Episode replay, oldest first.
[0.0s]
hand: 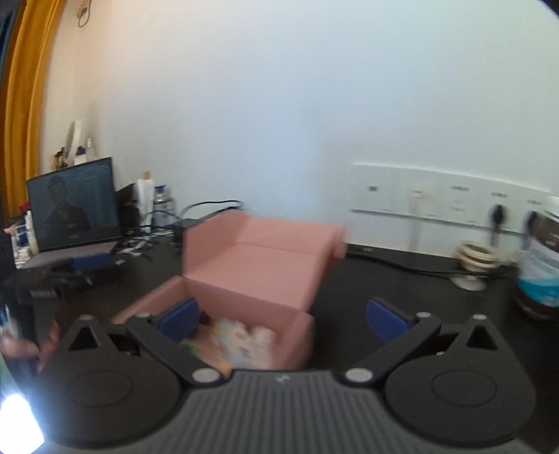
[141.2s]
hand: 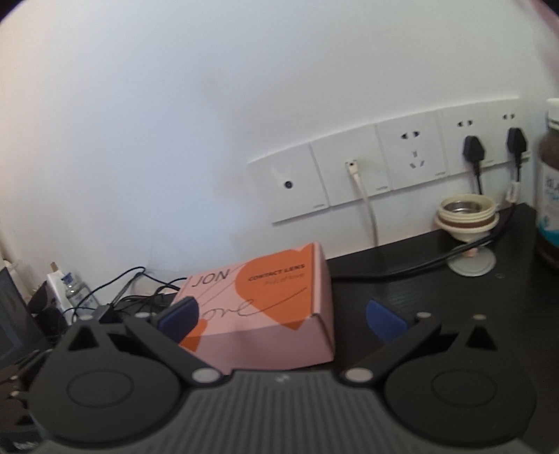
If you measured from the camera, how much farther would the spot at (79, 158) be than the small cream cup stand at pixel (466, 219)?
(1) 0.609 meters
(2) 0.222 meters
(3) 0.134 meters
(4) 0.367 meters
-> 3
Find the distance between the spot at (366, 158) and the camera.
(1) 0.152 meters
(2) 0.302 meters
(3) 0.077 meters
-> 2
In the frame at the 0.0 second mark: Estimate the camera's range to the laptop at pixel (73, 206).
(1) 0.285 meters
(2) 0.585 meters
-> 2
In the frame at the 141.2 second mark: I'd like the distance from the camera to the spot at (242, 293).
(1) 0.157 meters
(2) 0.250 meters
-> 2
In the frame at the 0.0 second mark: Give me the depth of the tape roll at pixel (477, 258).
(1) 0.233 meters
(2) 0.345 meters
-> 2
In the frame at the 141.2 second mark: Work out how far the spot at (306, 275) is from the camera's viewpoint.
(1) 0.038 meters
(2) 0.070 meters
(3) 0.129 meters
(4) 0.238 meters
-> 4
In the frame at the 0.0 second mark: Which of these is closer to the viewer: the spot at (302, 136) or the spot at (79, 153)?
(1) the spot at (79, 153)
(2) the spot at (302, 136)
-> 2
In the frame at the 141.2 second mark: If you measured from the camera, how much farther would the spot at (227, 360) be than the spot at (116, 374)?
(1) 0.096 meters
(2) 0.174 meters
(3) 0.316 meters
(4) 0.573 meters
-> 2
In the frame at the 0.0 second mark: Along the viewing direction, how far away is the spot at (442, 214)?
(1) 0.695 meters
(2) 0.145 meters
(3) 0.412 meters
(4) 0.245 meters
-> 3
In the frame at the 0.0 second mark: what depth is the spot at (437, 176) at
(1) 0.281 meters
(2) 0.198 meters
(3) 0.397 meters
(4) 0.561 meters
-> 3
